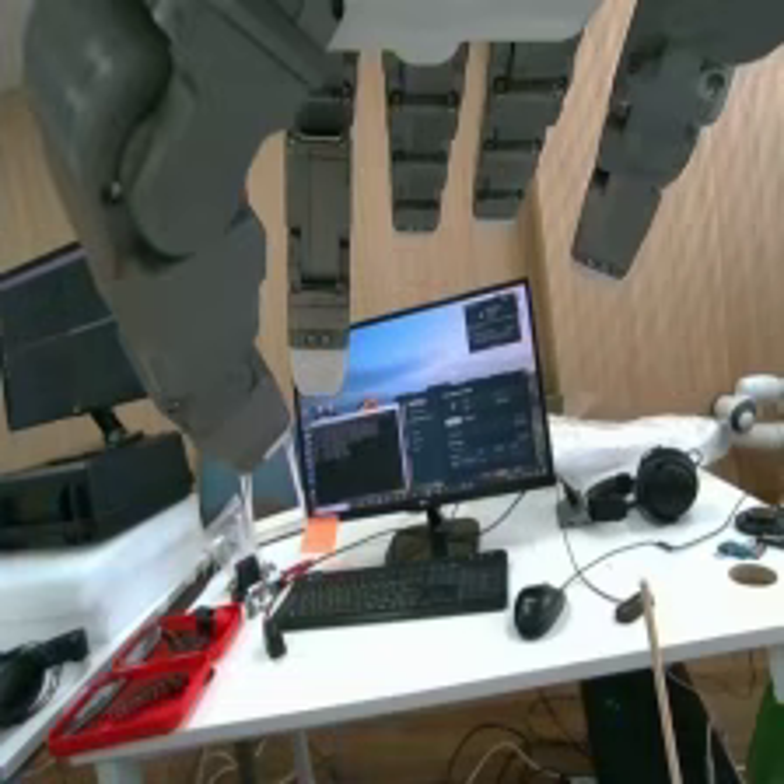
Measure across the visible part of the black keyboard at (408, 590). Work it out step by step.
Real size ≈ 41.9 cm
Endpoints: (286, 604), (506, 580)
Size in pixels = √((506 - 286)² + (604 - 580)²) = 221 px
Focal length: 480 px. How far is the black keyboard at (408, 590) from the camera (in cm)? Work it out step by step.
Depth = focal length · real size / size in pixels = 480 · 41.9 / 221 = 91.0 cm
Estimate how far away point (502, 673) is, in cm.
65.1
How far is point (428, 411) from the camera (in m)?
1.024
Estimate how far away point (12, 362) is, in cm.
127.6
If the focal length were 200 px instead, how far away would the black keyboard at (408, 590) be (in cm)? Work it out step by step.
Depth = focal length · real size / size in pixels = 200 · 41.9 / 221 = 37.9 cm
